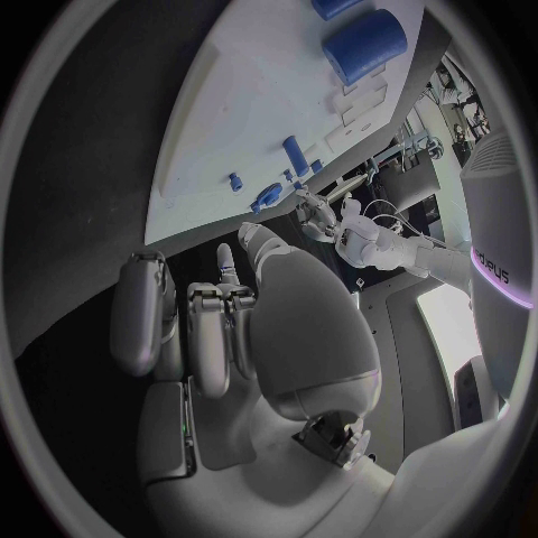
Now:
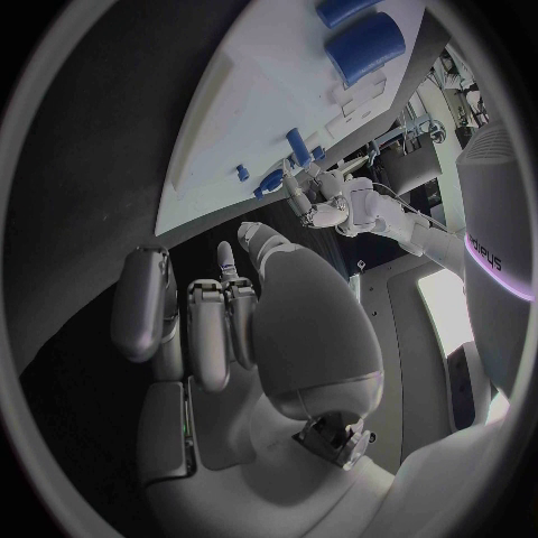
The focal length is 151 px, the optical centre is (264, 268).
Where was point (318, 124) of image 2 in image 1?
[317, 136]
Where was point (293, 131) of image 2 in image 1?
[290, 139]
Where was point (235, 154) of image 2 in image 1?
[228, 160]
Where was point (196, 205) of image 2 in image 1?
[188, 215]
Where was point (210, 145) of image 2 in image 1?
[197, 146]
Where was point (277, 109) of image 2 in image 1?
[272, 112]
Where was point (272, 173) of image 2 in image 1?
[270, 186]
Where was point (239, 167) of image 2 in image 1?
[232, 175]
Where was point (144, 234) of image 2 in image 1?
[132, 241]
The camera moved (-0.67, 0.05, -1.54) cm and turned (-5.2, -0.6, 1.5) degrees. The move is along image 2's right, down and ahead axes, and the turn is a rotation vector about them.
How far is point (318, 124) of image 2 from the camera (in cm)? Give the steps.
Same point in image 1: (317, 136)
Lens distortion: too large to triangulate
Depth by eye ≈ 18.4 cm
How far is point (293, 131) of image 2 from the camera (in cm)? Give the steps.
Same point in image 1: (290, 139)
Lens distortion: too large to triangulate
Depth by eye ≈ 14.6 cm
